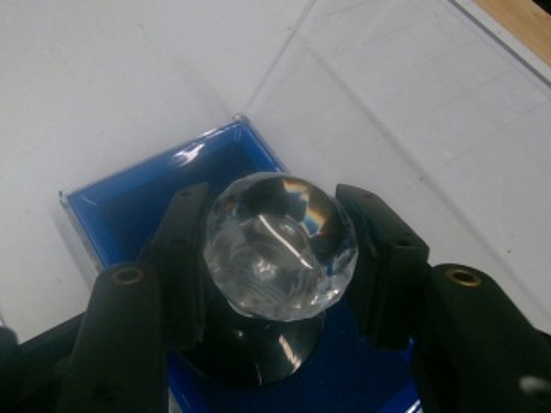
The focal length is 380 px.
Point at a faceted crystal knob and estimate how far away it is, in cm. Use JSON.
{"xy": [279, 253], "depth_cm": 8.7}
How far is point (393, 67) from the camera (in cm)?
23.1
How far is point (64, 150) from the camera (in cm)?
16.9
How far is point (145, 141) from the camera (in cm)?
17.8
